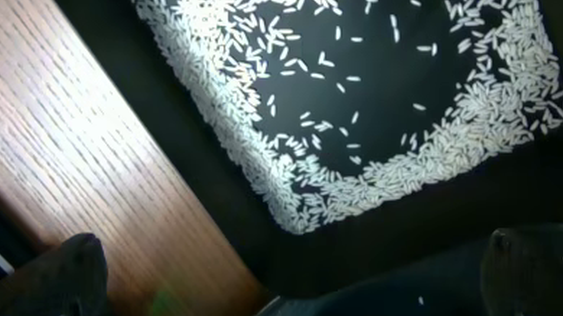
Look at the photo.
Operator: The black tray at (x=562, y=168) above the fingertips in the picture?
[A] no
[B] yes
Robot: [B]
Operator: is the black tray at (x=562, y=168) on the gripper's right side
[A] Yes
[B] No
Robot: [A]
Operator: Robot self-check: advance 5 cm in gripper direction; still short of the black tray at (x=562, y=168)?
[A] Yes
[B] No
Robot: [A]
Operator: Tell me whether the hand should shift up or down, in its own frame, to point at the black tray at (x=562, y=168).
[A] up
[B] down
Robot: [B]
